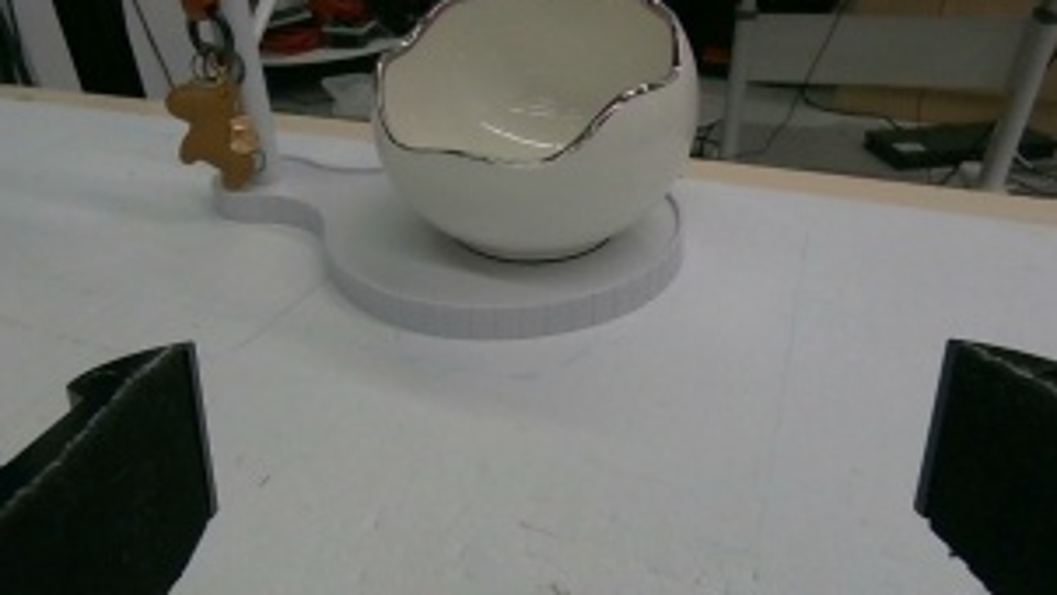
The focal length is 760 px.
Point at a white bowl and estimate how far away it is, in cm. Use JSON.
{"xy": [537, 85], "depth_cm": 35.6}
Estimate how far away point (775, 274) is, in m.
0.33
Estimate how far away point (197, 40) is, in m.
0.36
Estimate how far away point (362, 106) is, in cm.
256.7
